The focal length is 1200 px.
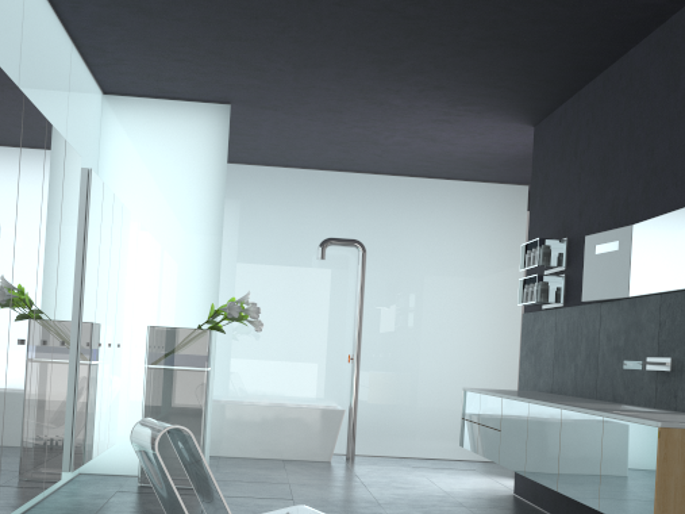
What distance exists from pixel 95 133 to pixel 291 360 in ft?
16.9

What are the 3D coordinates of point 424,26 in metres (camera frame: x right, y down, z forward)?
(0.61, -1.70, 8.99)

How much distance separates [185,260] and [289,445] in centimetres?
354

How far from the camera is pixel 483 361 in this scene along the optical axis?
16076 millimetres

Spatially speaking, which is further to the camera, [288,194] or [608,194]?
[288,194]

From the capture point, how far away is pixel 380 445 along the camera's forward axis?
15.9 m

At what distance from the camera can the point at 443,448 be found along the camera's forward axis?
1594 cm

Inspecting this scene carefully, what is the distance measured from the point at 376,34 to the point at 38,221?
11.4 ft

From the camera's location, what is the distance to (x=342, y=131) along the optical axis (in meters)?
13.4

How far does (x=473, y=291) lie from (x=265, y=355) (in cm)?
292

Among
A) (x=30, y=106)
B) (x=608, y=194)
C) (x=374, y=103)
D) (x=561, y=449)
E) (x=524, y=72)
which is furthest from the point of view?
(x=374, y=103)

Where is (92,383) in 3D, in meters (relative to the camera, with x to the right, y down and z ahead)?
(-1.97, 1.00, 9.50)

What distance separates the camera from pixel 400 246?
52.8 ft

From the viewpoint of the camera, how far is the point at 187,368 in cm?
1120

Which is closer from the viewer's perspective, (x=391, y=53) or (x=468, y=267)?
(x=391, y=53)

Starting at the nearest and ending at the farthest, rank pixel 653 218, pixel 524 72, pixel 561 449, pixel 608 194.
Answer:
pixel 561 449 < pixel 653 218 < pixel 608 194 < pixel 524 72

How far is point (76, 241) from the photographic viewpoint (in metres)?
8.30

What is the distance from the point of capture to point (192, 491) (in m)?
10.9

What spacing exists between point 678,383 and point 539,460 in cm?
112

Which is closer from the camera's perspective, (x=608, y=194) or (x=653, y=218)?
(x=653, y=218)

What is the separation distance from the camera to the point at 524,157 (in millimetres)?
14242

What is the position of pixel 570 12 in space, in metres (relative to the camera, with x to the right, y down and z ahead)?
(1.59, -1.69, 8.41)

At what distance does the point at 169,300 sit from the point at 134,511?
308 centimetres
